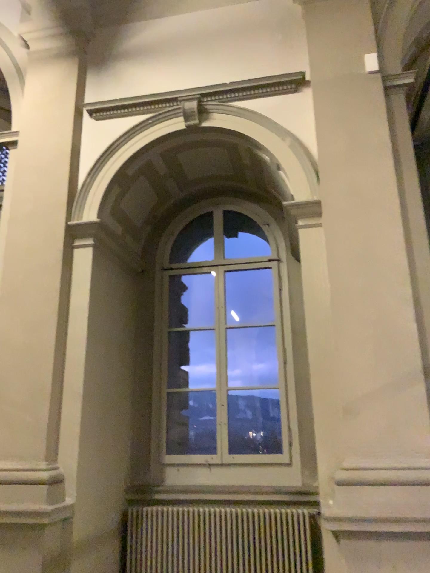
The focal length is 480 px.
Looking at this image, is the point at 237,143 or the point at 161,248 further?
the point at 161,248

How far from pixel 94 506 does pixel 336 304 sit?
2.40 m

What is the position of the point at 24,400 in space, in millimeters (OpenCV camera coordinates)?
(-1438, 914, 3631)

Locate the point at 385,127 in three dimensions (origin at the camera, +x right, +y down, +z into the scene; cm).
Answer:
(132, -118, 370)

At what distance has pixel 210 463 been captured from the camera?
14.5 ft

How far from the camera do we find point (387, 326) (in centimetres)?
322

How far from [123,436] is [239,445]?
1075 mm

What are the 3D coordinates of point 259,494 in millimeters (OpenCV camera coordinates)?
(396, 1853, 4133)

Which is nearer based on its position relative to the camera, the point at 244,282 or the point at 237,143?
the point at 237,143

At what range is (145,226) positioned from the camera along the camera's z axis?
4.96 m

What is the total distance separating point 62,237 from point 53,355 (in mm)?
986

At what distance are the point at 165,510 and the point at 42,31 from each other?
4.64 meters

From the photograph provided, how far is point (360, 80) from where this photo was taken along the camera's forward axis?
3838 mm

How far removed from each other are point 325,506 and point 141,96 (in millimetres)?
3689

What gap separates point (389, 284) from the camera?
3303 millimetres

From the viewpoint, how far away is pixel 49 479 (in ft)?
10.9

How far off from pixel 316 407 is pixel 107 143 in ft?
9.51

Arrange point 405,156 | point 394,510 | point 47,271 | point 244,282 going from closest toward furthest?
1. point 394,510
2. point 405,156
3. point 47,271
4. point 244,282

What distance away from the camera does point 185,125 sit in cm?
418

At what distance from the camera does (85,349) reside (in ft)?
12.4

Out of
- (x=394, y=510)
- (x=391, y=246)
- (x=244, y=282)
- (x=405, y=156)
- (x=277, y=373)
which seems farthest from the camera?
(x=244, y=282)

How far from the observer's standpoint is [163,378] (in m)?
4.73

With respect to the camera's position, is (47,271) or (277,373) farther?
(277,373)
